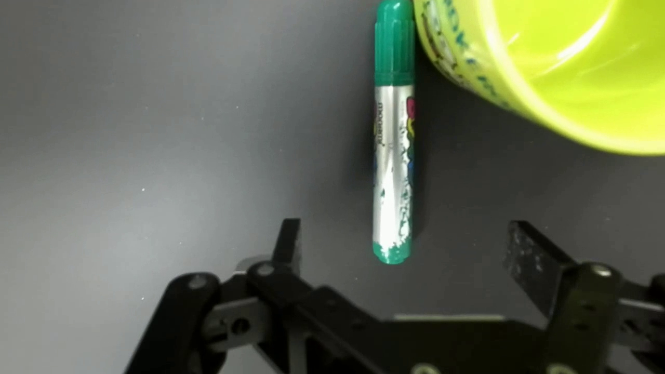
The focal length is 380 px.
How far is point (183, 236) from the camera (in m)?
0.210
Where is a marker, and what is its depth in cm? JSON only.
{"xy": [393, 27], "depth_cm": 15.0}
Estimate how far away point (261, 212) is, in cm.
20.3
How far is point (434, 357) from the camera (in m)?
0.075
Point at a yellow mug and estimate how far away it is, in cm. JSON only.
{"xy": [559, 58], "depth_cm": 15.9}
